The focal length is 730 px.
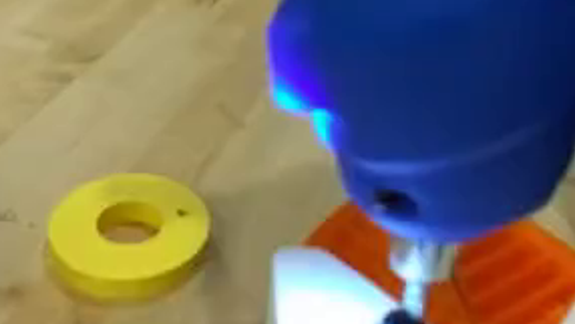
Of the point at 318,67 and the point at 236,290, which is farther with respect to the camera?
the point at 236,290

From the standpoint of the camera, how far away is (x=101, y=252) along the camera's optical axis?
38.0cm

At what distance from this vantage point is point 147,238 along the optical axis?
1.348 ft

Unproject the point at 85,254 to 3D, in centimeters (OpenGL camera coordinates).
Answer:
(-10.6, -4.8, -37.7)

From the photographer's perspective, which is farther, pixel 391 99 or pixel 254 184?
pixel 254 184

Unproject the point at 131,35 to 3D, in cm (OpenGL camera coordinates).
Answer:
(-13.4, 10.8, -61.8)

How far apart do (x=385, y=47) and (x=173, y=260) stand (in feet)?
0.945

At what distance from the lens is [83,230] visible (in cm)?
39.3

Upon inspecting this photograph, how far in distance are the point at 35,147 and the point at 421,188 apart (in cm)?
40.0

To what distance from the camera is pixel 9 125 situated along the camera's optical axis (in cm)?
49.6

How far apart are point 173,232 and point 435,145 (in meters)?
0.294

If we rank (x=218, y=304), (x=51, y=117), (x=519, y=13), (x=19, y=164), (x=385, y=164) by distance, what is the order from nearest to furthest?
(x=519, y=13) → (x=385, y=164) → (x=218, y=304) → (x=19, y=164) → (x=51, y=117)

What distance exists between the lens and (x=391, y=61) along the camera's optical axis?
0.110 meters

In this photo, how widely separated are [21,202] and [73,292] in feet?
0.281

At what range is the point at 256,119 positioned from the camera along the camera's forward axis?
52.3cm

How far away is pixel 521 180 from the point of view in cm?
12.6

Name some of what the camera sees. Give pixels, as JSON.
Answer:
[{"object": "flat yellow ring", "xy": [129, 230]}]

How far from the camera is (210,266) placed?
1.312 ft
